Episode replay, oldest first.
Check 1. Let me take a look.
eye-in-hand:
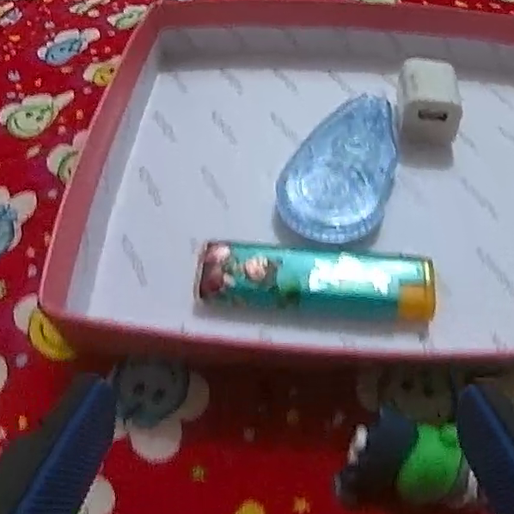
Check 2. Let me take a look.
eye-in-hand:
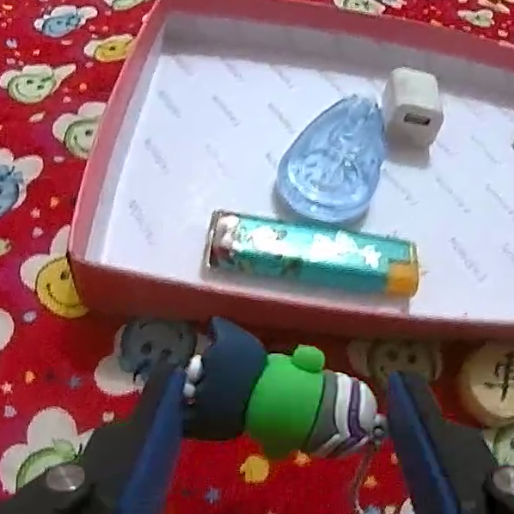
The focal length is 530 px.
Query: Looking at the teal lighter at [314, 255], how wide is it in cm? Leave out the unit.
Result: 2.3
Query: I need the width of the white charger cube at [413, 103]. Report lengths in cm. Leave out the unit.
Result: 2.8
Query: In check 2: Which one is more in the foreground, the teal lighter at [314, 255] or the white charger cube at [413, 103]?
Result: teal lighter
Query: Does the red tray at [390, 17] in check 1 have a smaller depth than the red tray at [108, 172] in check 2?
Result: no
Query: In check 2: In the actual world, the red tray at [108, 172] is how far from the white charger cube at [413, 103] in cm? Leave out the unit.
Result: 13.7
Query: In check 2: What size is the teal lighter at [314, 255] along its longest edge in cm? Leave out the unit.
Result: 8.0
